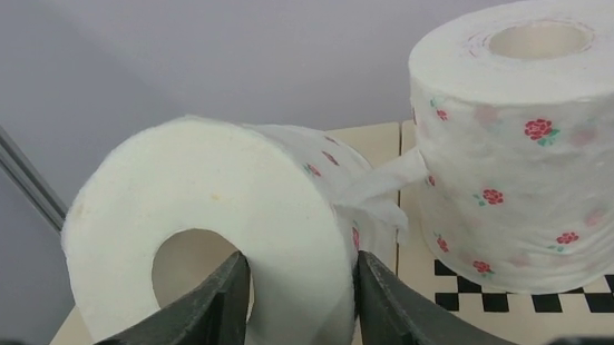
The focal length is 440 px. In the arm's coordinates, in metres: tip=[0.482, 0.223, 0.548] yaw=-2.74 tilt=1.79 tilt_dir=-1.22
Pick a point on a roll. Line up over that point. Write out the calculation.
Roll: pixel (257, 186)
Going straight down, the gripper lands at: (303, 262)
Offset right in the image ≈ -0.006 m
Offset up in the image ≈ 0.004 m
Image right, in the arm's axes = (cos(yaw), sin(yaw)) = (cos(-2.74), sin(-2.74)) = (-0.920, -0.391)
Image up, in the arm's axes = (-sin(yaw), cos(yaw)) = (0.391, -0.920)
Move = offset right · image right + offset up · image up = -0.006 · (-0.920, -0.391) + 0.004 · (0.391, -0.920) = (0.007, -0.001) m
Target = tip + move = (0.482, 0.223) + (0.007, -0.001) = (0.489, 0.222) m
Length of the move = √(0.007² + (-0.001)²) = 0.007 m
Lined up already (within 0.02 m)? 0.007 < 0.02, so yes
